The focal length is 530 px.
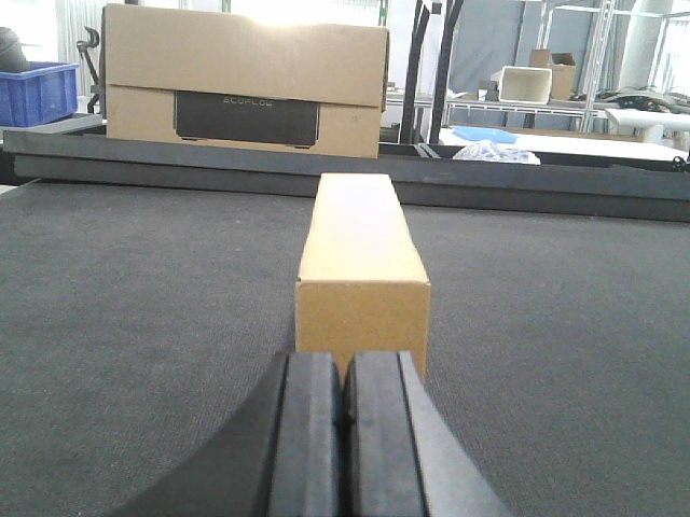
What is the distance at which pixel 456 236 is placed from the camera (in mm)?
789

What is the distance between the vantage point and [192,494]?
7.2 cm

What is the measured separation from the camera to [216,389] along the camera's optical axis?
0.391 m

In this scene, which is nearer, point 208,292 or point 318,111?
point 208,292

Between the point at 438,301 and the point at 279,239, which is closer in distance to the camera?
the point at 438,301

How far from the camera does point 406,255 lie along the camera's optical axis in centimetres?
23.9

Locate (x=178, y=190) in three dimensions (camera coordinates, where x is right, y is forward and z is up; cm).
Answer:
(-27.9, 92.8, 8.4)

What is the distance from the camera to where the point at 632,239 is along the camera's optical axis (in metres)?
0.828

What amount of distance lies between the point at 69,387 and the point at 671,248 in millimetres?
811

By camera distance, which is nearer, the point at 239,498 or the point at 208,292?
the point at 239,498

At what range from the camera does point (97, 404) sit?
0.366 metres

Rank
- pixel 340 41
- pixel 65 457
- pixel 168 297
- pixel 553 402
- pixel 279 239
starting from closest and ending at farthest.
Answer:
pixel 65 457, pixel 553 402, pixel 168 297, pixel 279 239, pixel 340 41

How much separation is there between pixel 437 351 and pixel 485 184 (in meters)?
0.536

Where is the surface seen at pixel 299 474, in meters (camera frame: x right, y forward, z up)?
(-0.006, 0.079, -0.035)

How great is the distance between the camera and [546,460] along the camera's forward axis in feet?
1.148

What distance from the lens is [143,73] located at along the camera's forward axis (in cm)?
89.1

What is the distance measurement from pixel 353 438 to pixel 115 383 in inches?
13.79

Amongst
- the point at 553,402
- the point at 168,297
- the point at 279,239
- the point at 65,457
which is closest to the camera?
the point at 65,457

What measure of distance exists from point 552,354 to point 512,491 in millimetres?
187

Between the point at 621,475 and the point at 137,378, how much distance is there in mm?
336

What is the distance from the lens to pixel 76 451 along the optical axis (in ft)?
1.058

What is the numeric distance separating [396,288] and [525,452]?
0.693 ft

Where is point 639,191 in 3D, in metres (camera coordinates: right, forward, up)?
(0.528, 0.945, 0.083)
